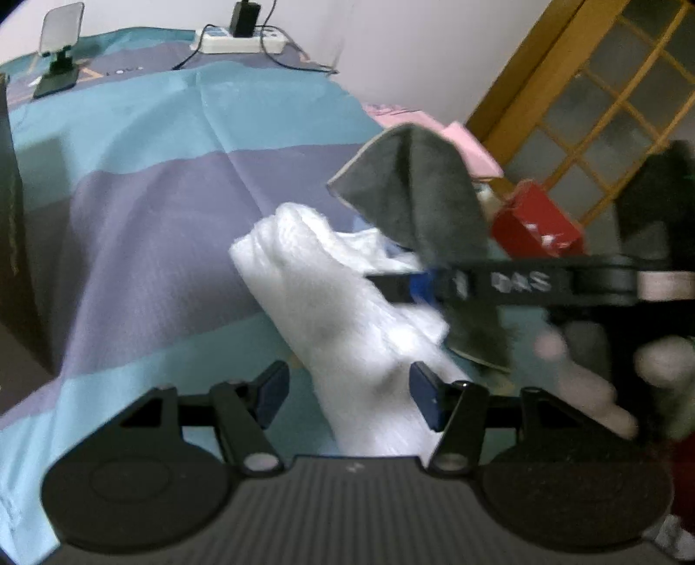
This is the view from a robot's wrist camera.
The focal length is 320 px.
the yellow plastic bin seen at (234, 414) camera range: no yellow plastic bin in this image
the striped cover seen at (152, 195) distance from the point at (286, 305): 15.7 cm
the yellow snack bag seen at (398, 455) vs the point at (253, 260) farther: not in the image
